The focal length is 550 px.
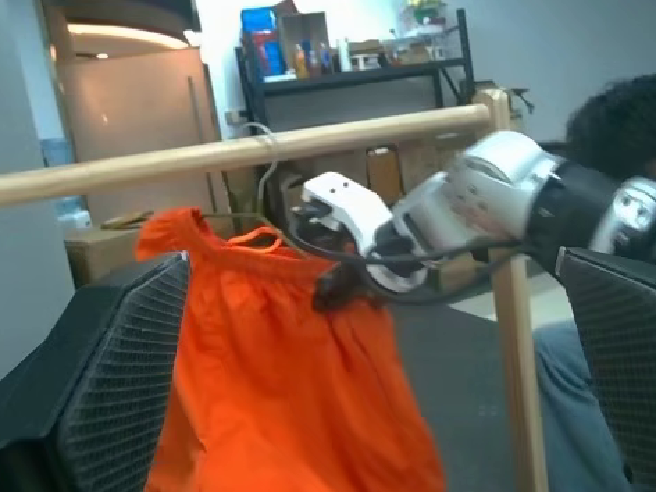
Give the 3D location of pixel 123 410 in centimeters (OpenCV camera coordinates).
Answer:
(-2.7, 2.2, 7.3)

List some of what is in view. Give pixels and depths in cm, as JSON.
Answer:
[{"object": "wooden rail", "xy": [167, 166], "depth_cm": 46.2}]

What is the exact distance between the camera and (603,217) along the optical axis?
0.30 meters

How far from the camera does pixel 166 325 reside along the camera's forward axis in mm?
91

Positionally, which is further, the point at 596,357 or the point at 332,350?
the point at 332,350

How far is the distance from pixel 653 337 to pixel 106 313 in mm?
75

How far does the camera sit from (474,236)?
369mm

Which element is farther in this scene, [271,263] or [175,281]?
[271,263]

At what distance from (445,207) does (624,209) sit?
0.11 m

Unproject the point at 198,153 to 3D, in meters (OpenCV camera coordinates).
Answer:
(-0.112, -0.080, 0.473)

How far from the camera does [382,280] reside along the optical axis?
410 millimetres

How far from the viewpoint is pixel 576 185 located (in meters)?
0.32

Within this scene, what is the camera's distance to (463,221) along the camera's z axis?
0.37 meters

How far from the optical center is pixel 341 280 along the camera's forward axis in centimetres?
42.3

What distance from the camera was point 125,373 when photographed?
0.07 meters

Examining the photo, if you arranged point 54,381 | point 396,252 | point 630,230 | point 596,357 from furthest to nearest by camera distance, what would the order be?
point 396,252
point 630,230
point 596,357
point 54,381

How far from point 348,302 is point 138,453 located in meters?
0.36

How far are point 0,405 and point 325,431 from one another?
1.314 feet
